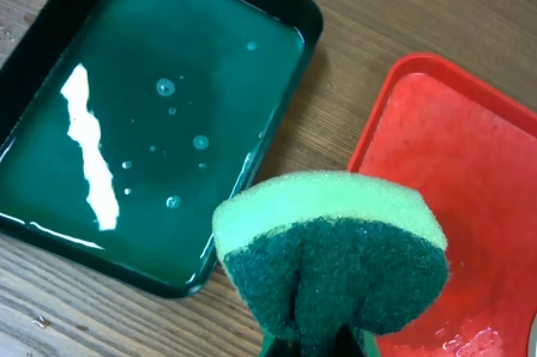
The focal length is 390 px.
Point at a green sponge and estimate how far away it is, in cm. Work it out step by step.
Position in the image: (331, 242)
Endpoints: (259, 322), (445, 241)
Size in the image = √((445 − 259)² + (322 − 241)²) = 203 px
Real size ≈ 4.3 cm
Depth = focal length × real size ÷ size in the image = 390 × 4.3 ÷ 203 = 8.3 cm
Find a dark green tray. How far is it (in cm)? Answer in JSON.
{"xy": [102, 185], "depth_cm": 29.7}
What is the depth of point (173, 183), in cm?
31.0
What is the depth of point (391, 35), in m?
0.390
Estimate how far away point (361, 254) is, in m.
0.078
